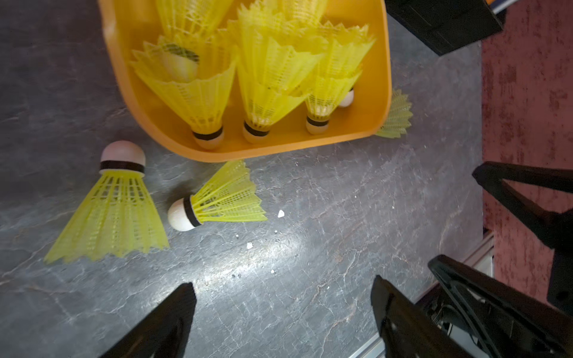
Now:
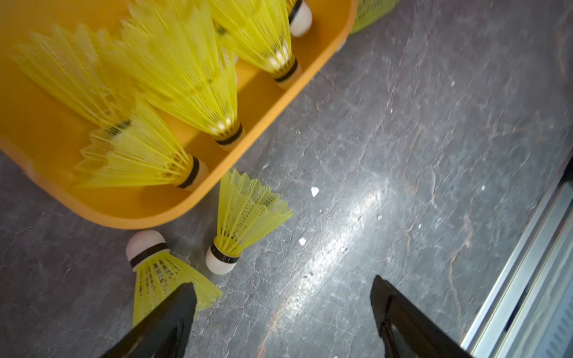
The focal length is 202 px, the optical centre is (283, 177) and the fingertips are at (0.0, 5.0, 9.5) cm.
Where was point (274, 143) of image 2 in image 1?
[276, 158]
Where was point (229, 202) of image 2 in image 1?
[232, 178]
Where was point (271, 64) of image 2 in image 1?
[315, 109]
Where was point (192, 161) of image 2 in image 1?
[220, 126]
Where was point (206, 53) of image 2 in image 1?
[302, 78]
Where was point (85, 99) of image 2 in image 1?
[180, 12]
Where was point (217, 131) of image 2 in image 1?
[251, 118]
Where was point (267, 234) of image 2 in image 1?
[229, 221]
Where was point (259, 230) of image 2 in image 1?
[233, 215]
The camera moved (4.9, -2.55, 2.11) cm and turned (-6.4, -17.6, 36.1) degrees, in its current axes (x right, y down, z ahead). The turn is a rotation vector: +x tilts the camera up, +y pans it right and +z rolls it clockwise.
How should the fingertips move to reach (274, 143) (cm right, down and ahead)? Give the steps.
Match in image 1: (276, 158)
Lens distortion: small
Corrected for the turn = (276, 158) rotated by (6.4, 17.6, -36.1) degrees = (318, 124)
Parallax in x = 318 − 274 = 44 px
Pixels from centre = 318 − 283 = 35 px
Depth = (focal length × move right − pixels from centre × move ahead) / parallax = (202 × 4.9 − 35 × 2.11) / 44 = (989.8 − 73.85) / 44 = 915.95 / 44 = 20.8 cm
Right of the camera ≈ -1.0 cm
Down from the camera ≈ -3.3 cm
From the fingertips = (right, down, depth) − fingertips = (-1.0, -3.3, 20.8) − (0.0, 5.0, 9.5) = (-1.0, -8.3, 11.3) cm
If I closed now, would that point be between the fingertips? no
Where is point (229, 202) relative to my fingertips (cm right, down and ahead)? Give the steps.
Match in image 1: (232, 178)
Lens distortion: small
Corrected for the turn = (232, 178) rotated by (6.4, 17.6, -36.1) degrees = (294, 167)
Parallax in x = 294 − 229 = 65 px
Pixels from centre = 294 − 283 = 11 px
Depth = (focal length × move right − pixels from centre × move ahead) / parallax = (202 × 4.9 − 11 × 2.11) / 65 = (989.8 − 23.21) / 65 = 966.59 / 65 = 14.9 cm
Right of the camera = (x − centre x) × depth / focal length = (229 − 283) × 14.9 / 202 = -4.0 cm
Down from the camera = (y − centre y) × depth / focal length = (202 − 177) × 14.9 / 202 = 1.8 cm
From the fingertips = (right, down, depth) − fingertips = (-4.0, 1.8, 14.9) − (0.0, 5.0, 9.5) = (-4.0, -3.2, 5.4) cm
If I closed now, would that point be between the fingertips? no
